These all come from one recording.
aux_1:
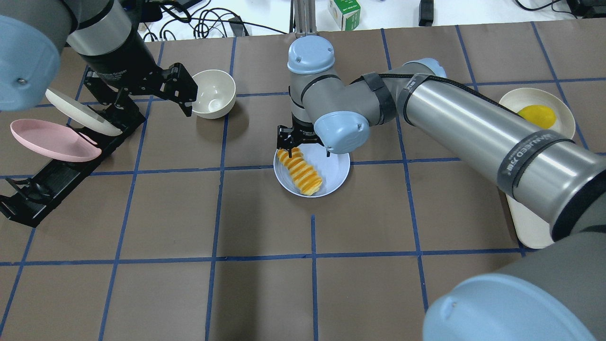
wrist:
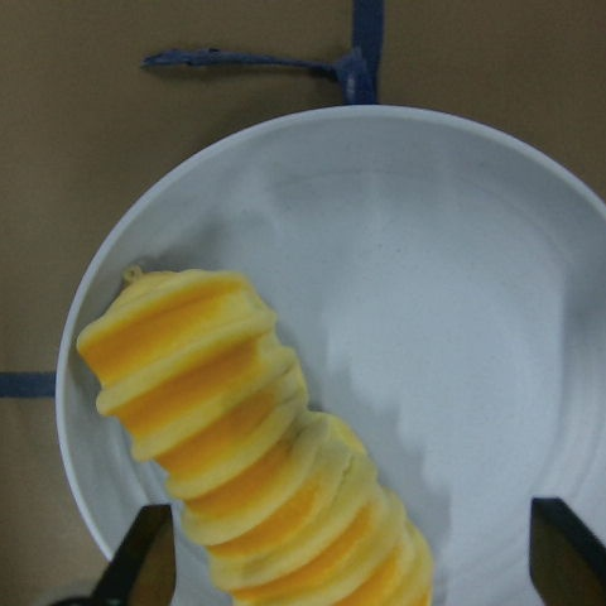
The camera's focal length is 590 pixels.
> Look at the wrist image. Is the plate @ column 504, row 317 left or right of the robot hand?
Right.
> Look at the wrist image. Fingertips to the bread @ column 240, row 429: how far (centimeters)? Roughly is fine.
About 4 cm.
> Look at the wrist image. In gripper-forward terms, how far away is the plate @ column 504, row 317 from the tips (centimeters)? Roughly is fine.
About 5 cm.
